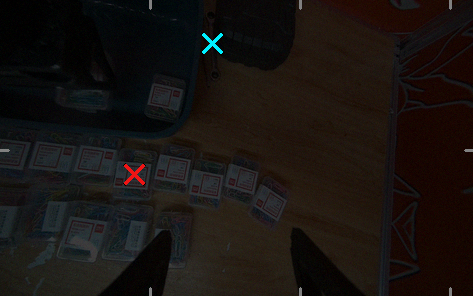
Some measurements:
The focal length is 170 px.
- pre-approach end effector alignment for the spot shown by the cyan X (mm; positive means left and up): +41, +108
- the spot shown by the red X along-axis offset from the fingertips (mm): 137
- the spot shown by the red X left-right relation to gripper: left
